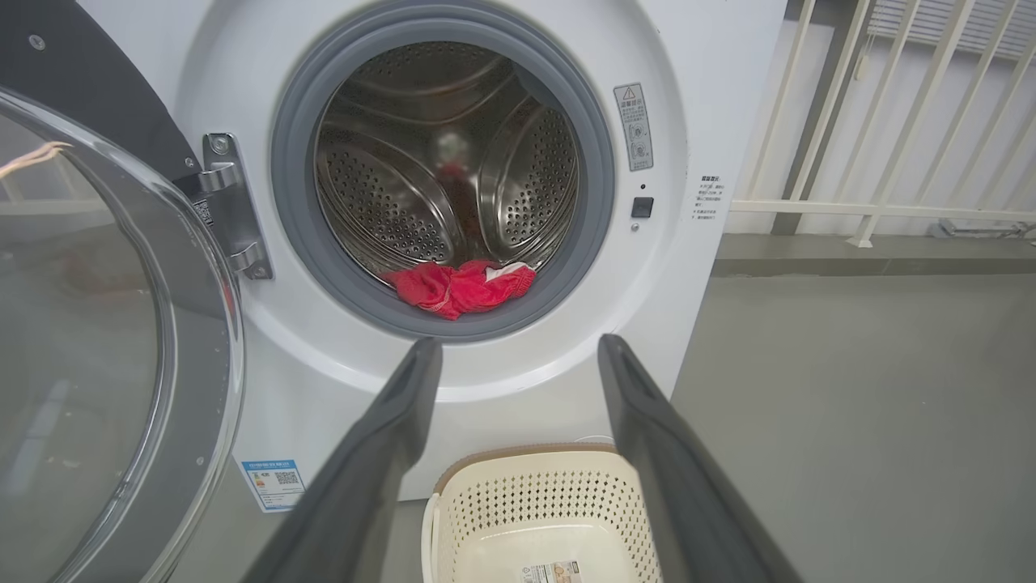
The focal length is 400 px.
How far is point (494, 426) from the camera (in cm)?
51.9
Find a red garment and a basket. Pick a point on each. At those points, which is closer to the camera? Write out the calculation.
Red garment: pixel (447, 290), depth ≈ 50.0 cm
Basket: pixel (534, 511), depth ≈ 55.8 cm
Comparison: 50.0 < 55.8
Closer to the camera: red garment
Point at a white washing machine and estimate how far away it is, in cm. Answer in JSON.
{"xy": [451, 132], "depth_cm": 68.7}
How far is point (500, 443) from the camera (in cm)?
53.6
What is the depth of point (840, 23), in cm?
121.5
